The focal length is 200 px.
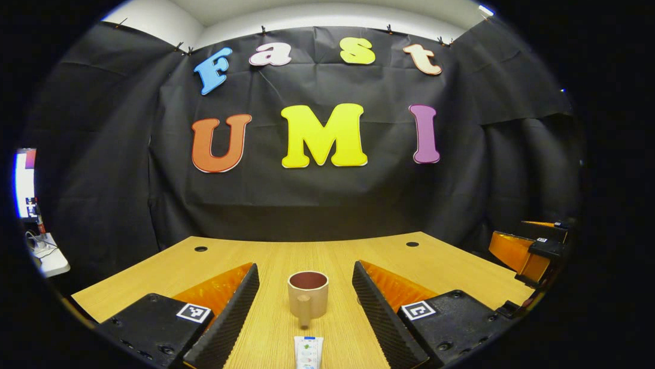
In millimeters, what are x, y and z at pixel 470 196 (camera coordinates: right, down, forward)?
(626, 53, 663)

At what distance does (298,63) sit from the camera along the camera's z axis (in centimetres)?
71.1

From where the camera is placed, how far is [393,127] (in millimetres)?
758

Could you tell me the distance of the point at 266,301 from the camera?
30.8 cm

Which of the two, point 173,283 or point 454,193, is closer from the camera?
point 173,283

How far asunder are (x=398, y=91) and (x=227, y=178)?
0.884 m

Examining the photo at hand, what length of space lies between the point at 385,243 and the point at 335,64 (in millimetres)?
892

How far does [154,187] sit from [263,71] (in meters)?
0.791

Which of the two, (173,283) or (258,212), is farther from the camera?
(258,212)

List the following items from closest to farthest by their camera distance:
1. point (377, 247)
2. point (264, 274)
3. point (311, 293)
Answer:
point (311, 293), point (264, 274), point (377, 247)

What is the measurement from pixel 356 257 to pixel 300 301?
34.1cm

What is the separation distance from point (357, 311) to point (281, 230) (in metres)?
0.495

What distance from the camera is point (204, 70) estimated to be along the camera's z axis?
25.70 inches

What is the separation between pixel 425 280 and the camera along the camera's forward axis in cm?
37.3

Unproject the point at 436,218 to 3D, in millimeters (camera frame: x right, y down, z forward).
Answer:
(487, 168, 737)

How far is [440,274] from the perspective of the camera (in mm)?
387

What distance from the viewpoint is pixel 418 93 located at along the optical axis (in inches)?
29.67

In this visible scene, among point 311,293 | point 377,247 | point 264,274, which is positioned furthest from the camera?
point 377,247

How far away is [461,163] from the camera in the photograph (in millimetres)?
686

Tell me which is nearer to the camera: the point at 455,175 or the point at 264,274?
the point at 264,274

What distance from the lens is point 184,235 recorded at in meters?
0.665

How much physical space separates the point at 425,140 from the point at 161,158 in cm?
117.4

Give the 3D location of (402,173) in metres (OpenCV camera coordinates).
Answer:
(0.310, -0.052, 0.751)
